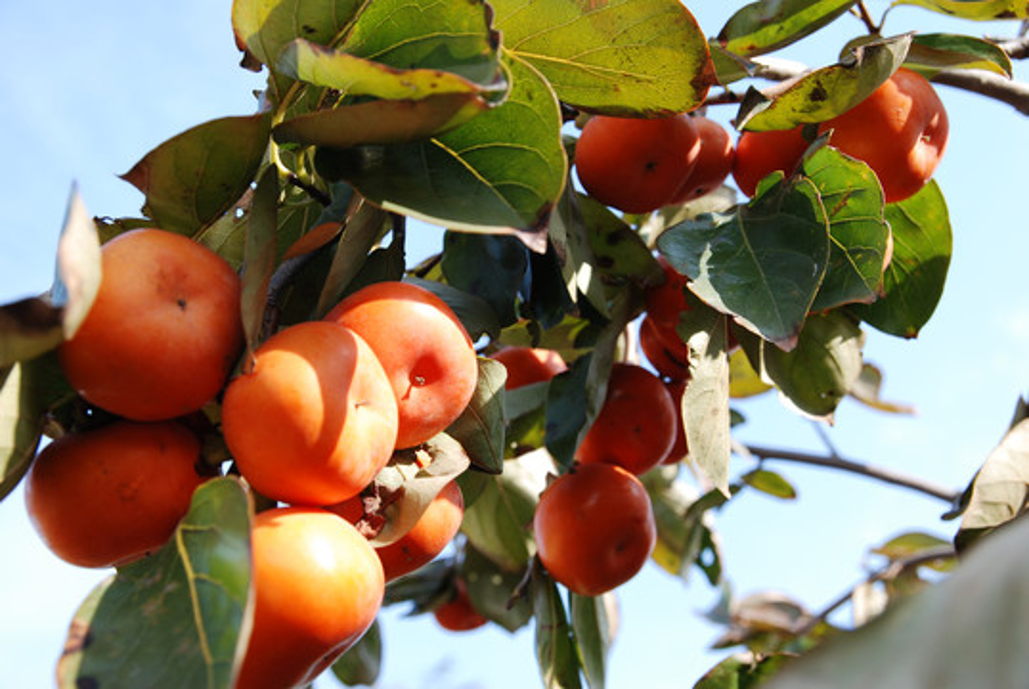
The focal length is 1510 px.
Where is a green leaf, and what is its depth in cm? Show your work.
Pixel: (471, 165)
Endpoints: (329, 178), (561, 146)
Size in pixels = √((561 - 329)² + (178 - 146)²) = 234 px
True size ≈ 9.1 cm
Depth = focal length × true size / size in pixels = 1510 × 9.1 / 234 = 58.7 cm
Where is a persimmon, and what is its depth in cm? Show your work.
Pixel: (157, 328)
Endpoints: (117, 414), (196, 242)
Size in pixels = √((196 - 117)² + (414 - 242)²) = 189 px
True size ≈ 6.6 cm
Depth = focal length × true size / size in pixels = 1510 × 6.6 / 189 = 52.7 cm
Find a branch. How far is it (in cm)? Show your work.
Pixel: (857, 471)
Endpoints: (746, 446), (959, 494)
Size in pixels = √((959 - 746)² + (494 - 446)²) = 218 px
True size ≈ 15.4 cm
Depth = focal length × true size / size in pixels = 1510 × 15.4 / 218 = 106.7 cm
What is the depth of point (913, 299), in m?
0.797
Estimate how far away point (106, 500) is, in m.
0.530
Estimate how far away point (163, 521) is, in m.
0.541
